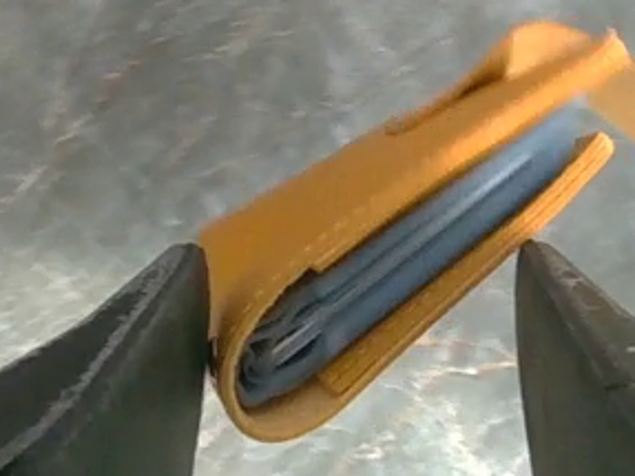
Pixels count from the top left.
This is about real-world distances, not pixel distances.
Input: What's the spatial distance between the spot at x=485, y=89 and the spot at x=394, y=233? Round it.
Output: Going straight from the spot at x=485, y=89 to the spot at x=394, y=233 covers 3 cm.
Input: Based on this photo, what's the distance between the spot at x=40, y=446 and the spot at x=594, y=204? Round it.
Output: The 3D distance between the spot at x=40, y=446 and the spot at x=594, y=204 comes to 31 cm.
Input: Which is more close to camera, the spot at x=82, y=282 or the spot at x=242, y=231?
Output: From the camera's viewpoint, the closer of the spot at x=82, y=282 and the spot at x=242, y=231 is the spot at x=242, y=231.
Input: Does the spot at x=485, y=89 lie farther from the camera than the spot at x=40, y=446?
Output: yes
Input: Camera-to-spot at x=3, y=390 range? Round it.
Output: Measured from the camera, the spot at x=3, y=390 is 9 cm away.
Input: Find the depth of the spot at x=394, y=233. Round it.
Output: The camera's distance to the spot at x=394, y=233 comes out to 14 cm.
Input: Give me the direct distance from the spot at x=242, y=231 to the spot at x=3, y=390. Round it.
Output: The real-world distance between the spot at x=242, y=231 and the spot at x=3, y=390 is approximately 5 cm.
